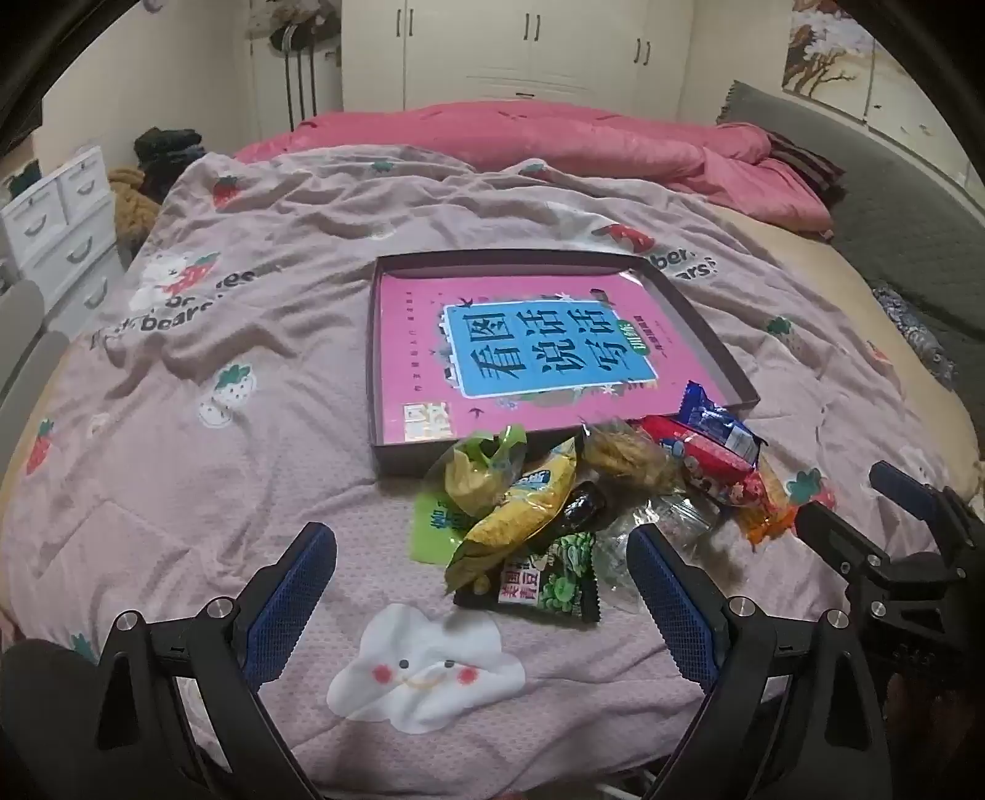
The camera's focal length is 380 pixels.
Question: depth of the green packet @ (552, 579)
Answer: 0.179 m

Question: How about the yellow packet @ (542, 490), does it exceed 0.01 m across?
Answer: Yes

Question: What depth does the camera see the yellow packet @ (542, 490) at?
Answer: 0.195 m

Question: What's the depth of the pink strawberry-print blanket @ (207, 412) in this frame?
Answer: 0.239 m

